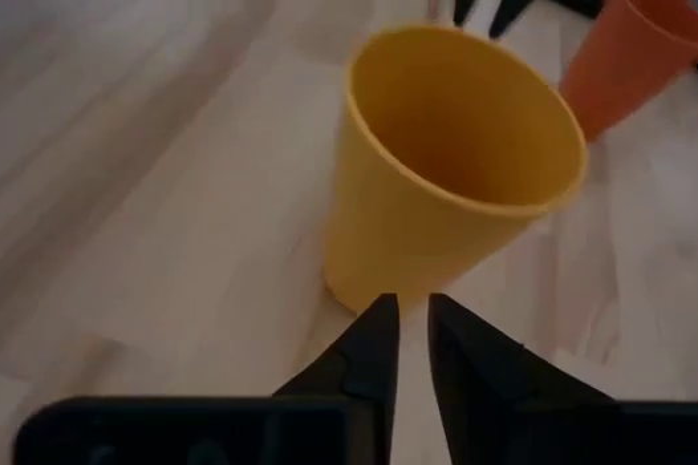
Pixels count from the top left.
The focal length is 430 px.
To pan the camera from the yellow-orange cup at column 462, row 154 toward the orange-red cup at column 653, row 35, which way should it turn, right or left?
right
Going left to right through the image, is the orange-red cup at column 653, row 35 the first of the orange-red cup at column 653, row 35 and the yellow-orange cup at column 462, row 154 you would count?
no
